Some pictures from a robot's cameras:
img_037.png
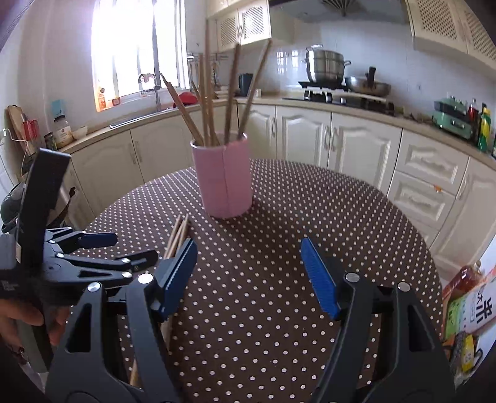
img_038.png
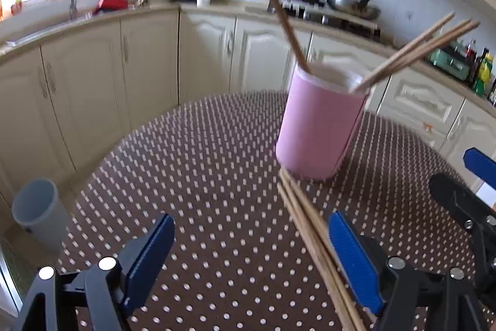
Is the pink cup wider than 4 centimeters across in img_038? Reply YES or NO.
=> YES
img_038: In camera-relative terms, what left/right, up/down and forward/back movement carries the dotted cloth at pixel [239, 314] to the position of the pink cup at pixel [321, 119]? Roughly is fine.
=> Right: 8 centimeters, up: 15 centimeters, forward: 8 centimeters
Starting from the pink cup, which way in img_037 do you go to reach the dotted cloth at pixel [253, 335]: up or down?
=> Down
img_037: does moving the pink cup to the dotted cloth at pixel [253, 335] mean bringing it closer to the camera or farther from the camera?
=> Closer
